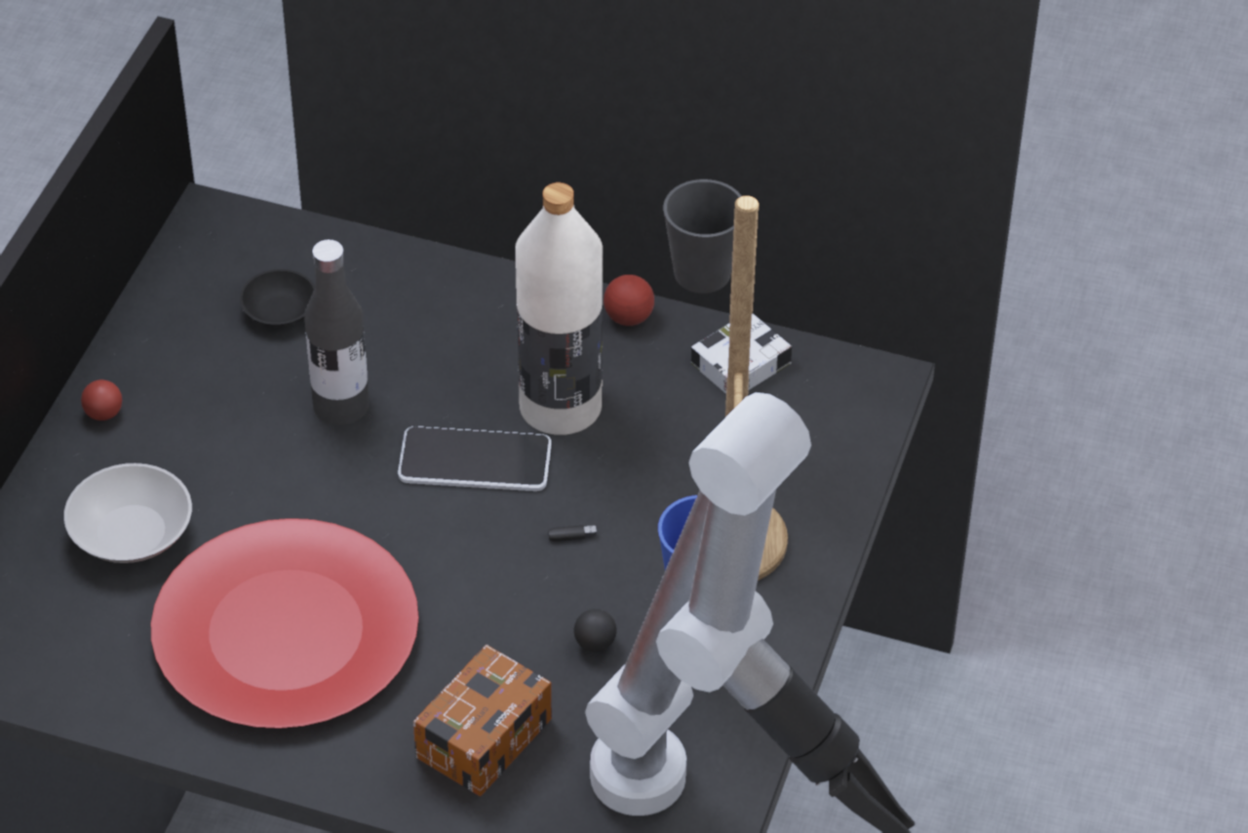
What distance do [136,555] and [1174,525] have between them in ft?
5.77

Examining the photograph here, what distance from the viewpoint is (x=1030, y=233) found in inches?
192.40

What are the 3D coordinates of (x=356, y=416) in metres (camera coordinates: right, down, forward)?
(-0.284, 0.001, 3.408)

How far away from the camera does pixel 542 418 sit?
339.0 centimetres

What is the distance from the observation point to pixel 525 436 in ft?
11.12

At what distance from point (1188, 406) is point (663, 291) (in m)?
1.01

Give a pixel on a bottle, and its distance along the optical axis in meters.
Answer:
(560, 317), 3.270 meters

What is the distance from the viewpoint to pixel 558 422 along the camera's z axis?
11.116ft

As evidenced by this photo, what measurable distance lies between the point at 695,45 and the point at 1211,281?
4.581 feet

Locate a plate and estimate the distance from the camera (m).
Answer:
(284, 622), 3.224 m

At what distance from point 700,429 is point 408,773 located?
21.01 inches

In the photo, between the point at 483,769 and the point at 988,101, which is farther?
the point at 988,101

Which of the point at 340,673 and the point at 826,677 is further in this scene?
the point at 826,677

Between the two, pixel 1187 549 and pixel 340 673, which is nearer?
pixel 340 673

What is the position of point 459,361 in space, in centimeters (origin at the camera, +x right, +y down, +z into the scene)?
(-17.8, -6.0, 347.2)

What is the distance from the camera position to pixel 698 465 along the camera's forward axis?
104.08 inches

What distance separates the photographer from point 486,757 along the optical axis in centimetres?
305.5

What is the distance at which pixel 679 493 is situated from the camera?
10.986ft

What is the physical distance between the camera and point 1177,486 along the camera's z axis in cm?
454.7
